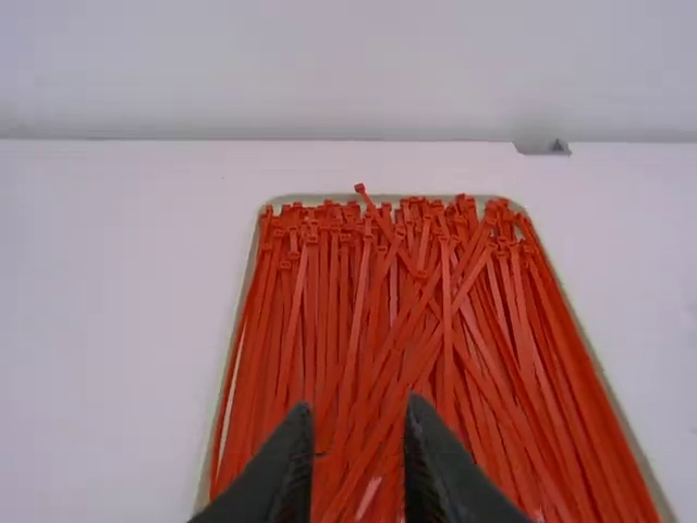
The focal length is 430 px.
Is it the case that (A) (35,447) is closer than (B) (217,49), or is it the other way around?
(A) (35,447)

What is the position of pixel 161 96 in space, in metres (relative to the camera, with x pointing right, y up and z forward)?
(-0.236, 0.204, 0.508)

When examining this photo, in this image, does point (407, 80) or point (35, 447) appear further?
point (407, 80)

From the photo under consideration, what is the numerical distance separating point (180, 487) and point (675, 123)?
0.68m

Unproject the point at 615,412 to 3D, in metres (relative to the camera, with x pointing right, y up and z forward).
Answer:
(0.167, -0.095, 0.272)

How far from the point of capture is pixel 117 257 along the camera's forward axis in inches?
14.71

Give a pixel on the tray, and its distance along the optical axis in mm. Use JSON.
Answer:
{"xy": [264, 210], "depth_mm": 412}

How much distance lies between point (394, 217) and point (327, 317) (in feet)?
0.48

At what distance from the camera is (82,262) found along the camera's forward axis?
368 millimetres

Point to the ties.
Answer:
(414, 316)

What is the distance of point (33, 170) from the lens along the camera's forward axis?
46.8 cm

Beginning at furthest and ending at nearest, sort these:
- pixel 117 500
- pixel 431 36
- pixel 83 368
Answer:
pixel 431 36 > pixel 83 368 > pixel 117 500

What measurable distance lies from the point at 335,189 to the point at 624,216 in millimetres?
302

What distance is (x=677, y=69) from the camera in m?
0.51

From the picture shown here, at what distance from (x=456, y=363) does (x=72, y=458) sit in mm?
248

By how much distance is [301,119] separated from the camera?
53.5cm

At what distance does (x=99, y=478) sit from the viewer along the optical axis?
24.5 centimetres

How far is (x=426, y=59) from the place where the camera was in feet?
1.61

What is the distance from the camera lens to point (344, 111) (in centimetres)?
53.0
